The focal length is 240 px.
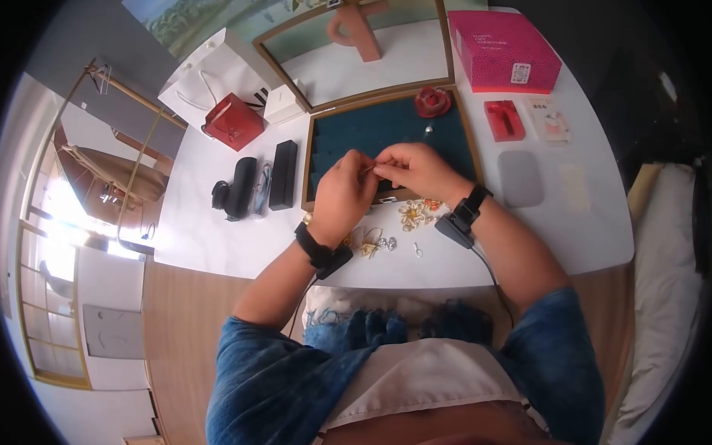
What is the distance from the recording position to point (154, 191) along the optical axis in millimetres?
868

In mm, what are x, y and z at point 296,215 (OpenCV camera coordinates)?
(-132, -16, 508)

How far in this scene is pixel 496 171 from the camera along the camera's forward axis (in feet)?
1.217

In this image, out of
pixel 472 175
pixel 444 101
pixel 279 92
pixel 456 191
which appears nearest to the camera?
pixel 456 191

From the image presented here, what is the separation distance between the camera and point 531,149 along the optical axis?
337mm

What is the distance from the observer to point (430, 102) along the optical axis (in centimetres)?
41.4

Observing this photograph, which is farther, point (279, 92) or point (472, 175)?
point (279, 92)

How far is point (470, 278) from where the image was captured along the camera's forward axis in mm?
379

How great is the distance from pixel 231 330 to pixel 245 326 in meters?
0.022

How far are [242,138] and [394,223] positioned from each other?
523mm

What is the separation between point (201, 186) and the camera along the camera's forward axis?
0.708 m

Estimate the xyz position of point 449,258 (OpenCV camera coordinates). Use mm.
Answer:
(163, 63, 385)

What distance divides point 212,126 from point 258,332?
56.9 centimetres

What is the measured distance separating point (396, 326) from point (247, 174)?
20.10 inches

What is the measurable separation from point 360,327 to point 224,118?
2.058 feet

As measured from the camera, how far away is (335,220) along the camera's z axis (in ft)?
1.097

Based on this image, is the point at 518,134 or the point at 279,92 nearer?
the point at 518,134

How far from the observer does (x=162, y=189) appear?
0.892 meters

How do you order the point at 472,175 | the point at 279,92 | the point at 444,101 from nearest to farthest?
the point at 472,175 < the point at 444,101 < the point at 279,92

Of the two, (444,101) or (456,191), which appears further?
(444,101)

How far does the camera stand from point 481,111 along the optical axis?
41.0 cm

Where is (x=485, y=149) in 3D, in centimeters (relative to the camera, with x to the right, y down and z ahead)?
(25.2, -14.2, 39.3)

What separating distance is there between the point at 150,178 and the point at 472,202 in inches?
50.66
